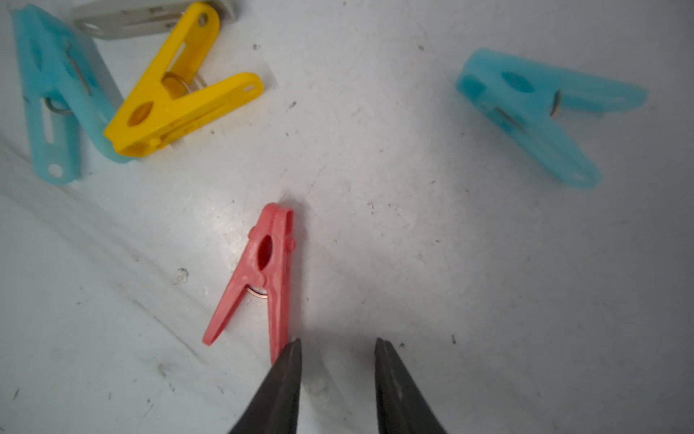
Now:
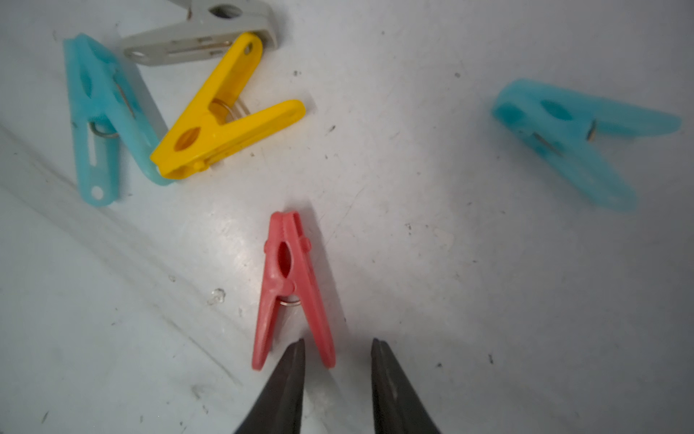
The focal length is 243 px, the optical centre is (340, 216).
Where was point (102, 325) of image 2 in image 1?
[68, 305]
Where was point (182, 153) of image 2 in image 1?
[136, 129]
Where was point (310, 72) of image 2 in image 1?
[270, 45]
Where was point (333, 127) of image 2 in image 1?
[294, 103]
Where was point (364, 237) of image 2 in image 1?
[326, 216]
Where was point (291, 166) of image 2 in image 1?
[252, 143]
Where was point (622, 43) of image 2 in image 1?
[593, 13]
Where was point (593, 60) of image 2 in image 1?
[562, 32]
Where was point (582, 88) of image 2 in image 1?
[550, 61]
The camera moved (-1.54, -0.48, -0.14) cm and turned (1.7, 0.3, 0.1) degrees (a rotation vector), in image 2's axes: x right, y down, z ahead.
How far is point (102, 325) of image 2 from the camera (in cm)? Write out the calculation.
Match in image 1: (68, 305)
Lens distortion: small, but non-square pixels can throw off triangulation
Estimated depth ~ 10.3 cm
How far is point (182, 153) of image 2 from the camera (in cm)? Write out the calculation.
Match in image 1: (136, 129)
Lens distortion: small
Corrected for the turn = (136, 129) rotated by (-1.7, -0.3, -0.1) degrees = (136, 137)
Shift in x = 136 - 182 = -46 px
Pixels from centre = 136 - 340 = -204 px
Depth = (focal length * move right - pixels from centre * move ahead) / shift = (243 * (-1.54) - (-204) * (-0.14)) / (-46) = (-374.22 - 28.56) / (-46) = -402.78 / (-46) = 8.8 cm
